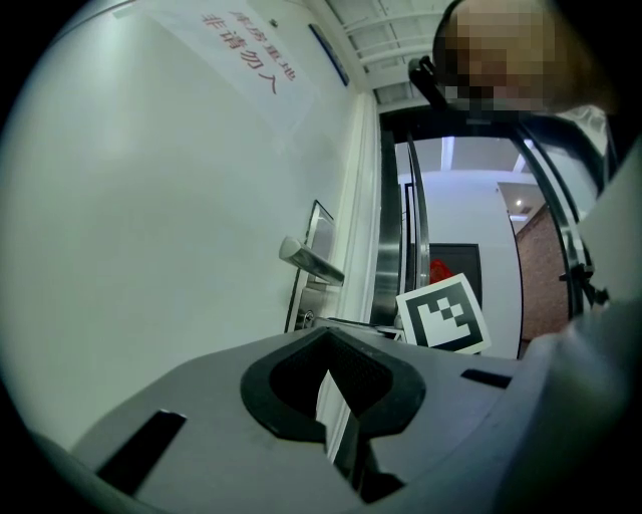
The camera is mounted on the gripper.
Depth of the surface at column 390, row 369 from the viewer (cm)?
Looks like 5.6 cm.
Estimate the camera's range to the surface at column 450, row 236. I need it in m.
Somewhere near 2.580 m.
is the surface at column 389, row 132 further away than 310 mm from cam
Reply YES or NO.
YES.
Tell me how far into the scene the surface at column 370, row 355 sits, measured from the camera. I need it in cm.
Looks like 6.8 cm.
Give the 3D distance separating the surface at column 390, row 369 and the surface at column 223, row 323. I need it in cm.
Best guess: 15.0 cm.
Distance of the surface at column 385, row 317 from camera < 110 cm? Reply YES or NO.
YES.
